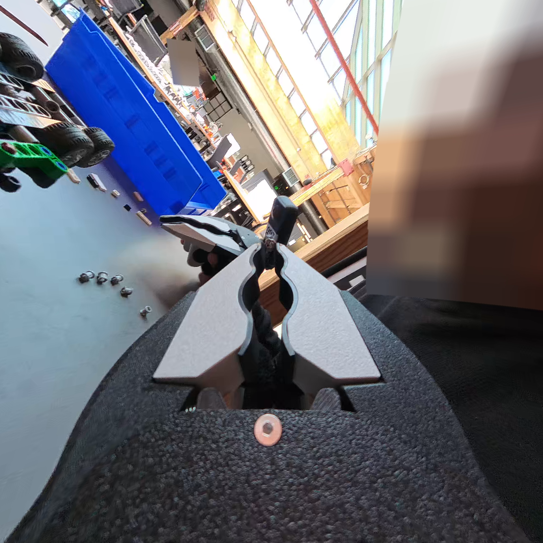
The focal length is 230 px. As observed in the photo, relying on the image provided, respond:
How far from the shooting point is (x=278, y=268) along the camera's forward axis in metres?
0.124

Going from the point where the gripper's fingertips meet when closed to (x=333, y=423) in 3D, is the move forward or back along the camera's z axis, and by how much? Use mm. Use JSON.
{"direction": "back", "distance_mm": 102}

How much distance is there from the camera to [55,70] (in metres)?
0.346

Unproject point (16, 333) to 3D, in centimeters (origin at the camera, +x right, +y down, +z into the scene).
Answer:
(-15.1, 3.7, 13.5)

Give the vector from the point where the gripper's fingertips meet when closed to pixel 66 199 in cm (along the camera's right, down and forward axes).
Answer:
(-20.8, -5.8, 7.9)

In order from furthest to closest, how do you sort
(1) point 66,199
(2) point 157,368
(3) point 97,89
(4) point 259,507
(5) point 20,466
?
1. (3) point 97,89
2. (1) point 66,199
3. (5) point 20,466
4. (2) point 157,368
5. (4) point 259,507

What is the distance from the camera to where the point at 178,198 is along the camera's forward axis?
0.386 m

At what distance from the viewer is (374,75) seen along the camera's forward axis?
195.43 inches

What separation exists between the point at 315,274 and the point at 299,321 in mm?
32

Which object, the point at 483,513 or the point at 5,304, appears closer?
the point at 483,513

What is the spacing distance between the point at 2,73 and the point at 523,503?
37.9cm

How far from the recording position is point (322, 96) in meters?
4.763

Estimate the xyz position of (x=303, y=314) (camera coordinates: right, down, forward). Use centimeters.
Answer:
(1.2, 1.6, 8.5)

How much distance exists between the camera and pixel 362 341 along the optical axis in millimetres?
75

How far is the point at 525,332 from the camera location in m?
0.195

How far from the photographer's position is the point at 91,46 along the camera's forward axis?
0.332 meters

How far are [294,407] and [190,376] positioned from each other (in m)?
0.306

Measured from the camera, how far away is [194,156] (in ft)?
1.825

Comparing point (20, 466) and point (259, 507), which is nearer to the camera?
point (259, 507)

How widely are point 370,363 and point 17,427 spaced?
17.1 centimetres

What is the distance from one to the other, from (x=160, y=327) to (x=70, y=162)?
0.134m

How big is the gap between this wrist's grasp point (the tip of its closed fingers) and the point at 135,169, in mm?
357

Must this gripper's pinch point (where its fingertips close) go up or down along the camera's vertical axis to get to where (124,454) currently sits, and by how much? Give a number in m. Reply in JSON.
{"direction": "down", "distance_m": 0.051}

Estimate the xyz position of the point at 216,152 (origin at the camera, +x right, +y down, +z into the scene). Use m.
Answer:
(-0.756, -1.637, 3.129)

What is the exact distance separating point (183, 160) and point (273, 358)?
0.361 m

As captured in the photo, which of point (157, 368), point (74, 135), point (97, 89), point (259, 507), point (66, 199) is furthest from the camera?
point (97, 89)

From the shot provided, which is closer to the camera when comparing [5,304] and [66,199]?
[5,304]
